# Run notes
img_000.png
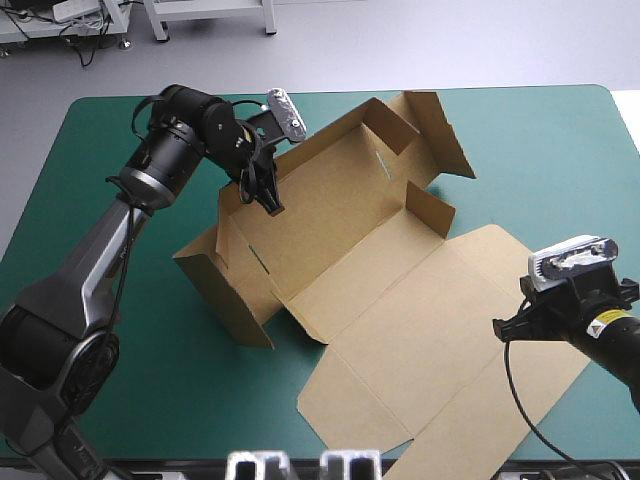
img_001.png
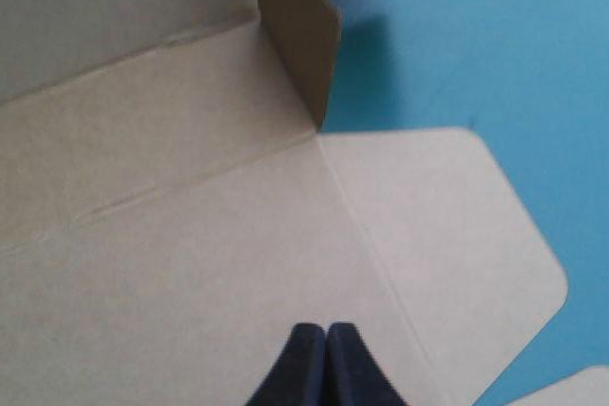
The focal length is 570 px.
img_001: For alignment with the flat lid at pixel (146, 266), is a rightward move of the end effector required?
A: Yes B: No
B
